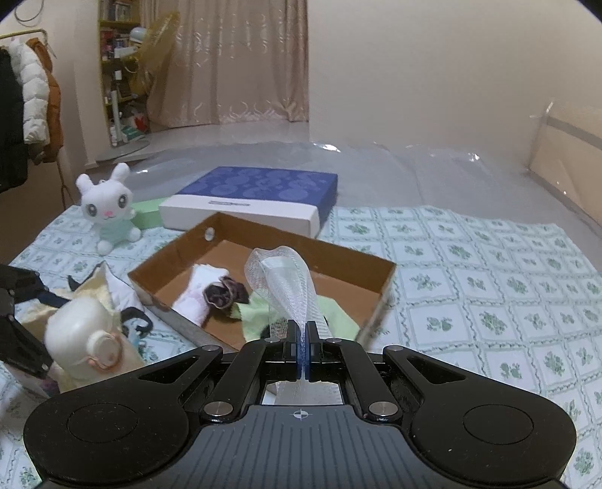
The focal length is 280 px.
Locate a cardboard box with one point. (361, 263)
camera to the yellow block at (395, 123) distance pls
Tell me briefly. I can't answer that: there isn't a yellow block in the photo.
